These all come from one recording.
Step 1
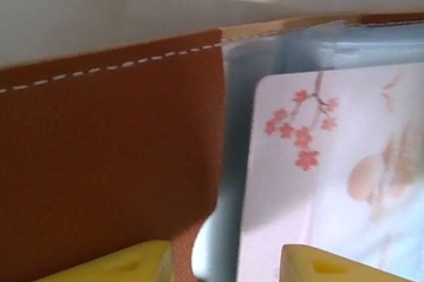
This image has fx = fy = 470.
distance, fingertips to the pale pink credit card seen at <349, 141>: 3.9 cm
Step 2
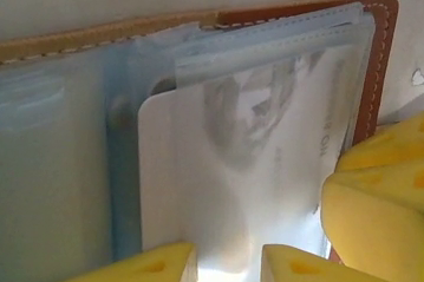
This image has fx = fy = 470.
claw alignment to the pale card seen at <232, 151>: Right 0.1 cm / up 2.3 cm
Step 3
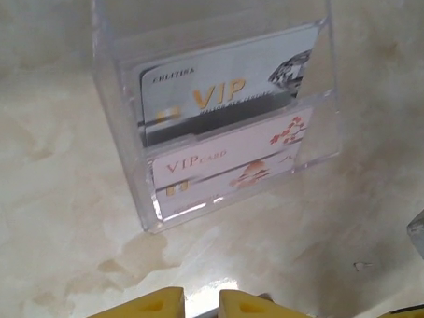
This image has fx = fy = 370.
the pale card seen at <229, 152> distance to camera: 17.9 cm
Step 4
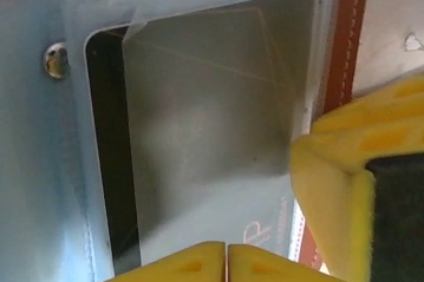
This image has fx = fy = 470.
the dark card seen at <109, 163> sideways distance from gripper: Left 2.3 cm
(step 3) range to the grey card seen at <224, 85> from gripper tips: 10.4 cm
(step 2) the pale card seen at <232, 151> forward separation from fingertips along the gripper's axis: 0.6 cm
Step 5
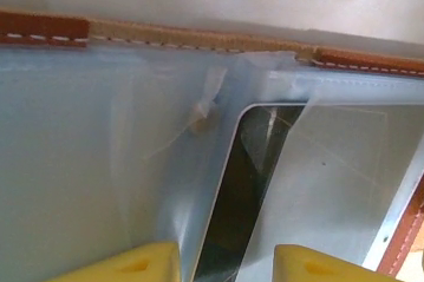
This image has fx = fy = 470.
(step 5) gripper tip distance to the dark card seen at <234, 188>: 1.7 cm
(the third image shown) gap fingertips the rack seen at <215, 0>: 17.4 cm
